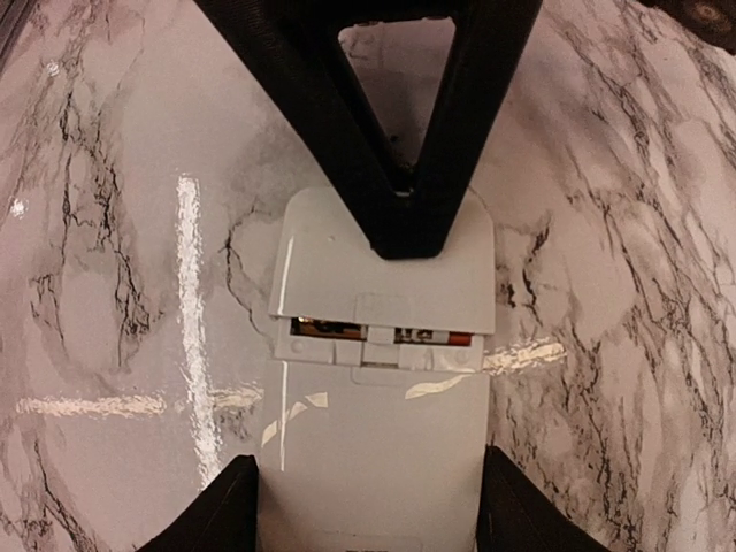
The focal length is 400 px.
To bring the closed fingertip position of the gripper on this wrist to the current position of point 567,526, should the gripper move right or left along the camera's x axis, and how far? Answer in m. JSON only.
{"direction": "right", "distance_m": 0.036}

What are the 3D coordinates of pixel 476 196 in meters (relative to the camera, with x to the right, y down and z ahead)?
(0.037, -0.024, 0.119)

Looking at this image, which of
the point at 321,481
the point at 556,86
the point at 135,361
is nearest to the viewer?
the point at 321,481

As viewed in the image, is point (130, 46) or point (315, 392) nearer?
point (315, 392)

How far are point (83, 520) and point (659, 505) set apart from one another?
0.646 feet

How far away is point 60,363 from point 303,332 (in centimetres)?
9.2

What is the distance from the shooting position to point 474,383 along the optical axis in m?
0.090

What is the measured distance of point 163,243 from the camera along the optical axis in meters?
0.117

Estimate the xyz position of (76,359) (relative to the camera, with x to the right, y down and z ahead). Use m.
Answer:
(-0.095, 0.029, 0.108)

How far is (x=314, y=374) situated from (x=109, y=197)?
0.100m

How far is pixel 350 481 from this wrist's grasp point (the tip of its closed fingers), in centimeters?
1.2

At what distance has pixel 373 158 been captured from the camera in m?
0.077

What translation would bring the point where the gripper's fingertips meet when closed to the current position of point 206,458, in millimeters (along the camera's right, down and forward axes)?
(-47, 2, 7)

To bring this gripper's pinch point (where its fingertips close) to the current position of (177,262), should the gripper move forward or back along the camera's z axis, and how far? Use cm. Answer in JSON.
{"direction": "forward", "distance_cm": 2.1}

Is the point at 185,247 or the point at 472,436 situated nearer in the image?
the point at 472,436

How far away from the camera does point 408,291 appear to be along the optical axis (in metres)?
0.095

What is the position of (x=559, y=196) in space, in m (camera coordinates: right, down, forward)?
(0.067, -0.026, 0.119)

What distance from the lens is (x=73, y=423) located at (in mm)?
103

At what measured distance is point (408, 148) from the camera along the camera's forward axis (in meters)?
0.123

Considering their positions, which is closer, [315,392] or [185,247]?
[315,392]

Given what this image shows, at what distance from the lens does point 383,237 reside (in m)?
0.089

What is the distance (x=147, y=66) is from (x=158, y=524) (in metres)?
0.175

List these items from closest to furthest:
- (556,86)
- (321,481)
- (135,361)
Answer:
1. (321,481)
2. (135,361)
3. (556,86)

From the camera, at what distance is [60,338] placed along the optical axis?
0.110 m

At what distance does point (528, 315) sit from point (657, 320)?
51 millimetres

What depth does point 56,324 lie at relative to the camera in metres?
0.111

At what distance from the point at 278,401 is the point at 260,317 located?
0.030 meters
